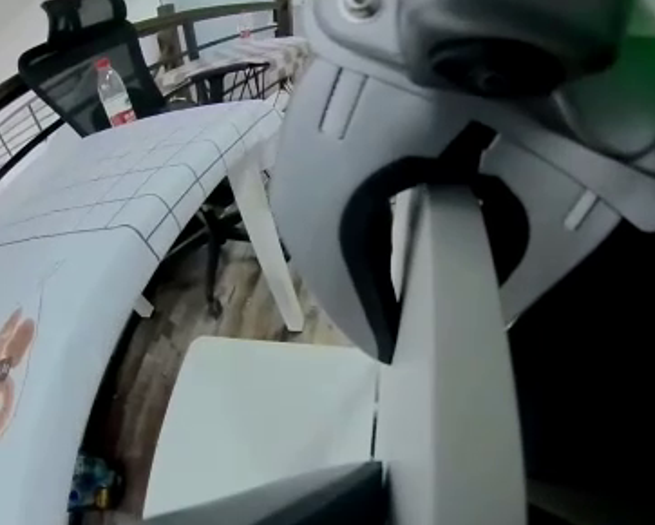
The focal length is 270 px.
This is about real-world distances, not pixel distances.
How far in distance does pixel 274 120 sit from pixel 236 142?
0.399 ft

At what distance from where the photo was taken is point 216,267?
3.757 ft

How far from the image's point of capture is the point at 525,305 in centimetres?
7.7

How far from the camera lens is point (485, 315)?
6.1cm

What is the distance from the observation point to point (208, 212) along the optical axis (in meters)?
1.214

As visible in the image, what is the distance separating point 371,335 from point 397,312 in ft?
0.044

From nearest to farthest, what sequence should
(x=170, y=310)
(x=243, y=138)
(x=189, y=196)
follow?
(x=189, y=196), (x=243, y=138), (x=170, y=310)

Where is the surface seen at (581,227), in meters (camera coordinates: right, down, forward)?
(0.068, -0.014, 0.056)

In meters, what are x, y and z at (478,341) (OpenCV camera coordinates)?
(0.036, 0.018, 0.057)

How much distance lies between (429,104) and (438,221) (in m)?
0.038

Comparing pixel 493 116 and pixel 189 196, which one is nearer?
pixel 493 116

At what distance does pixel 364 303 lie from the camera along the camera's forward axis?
3.58 inches

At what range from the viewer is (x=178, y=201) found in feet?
1.094

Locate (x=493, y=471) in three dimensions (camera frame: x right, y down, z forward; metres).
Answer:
(0.032, 0.042, 0.038)

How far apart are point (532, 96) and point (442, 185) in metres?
0.053

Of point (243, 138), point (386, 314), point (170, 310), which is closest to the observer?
point (386, 314)

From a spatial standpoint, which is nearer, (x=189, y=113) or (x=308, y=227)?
(x=308, y=227)

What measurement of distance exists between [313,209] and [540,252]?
66 mm

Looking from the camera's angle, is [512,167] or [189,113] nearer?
[512,167]

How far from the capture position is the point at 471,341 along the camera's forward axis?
0.058 metres

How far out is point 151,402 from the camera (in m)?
0.887

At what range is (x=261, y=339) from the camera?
3.275 ft

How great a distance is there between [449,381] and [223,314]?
1.150 meters
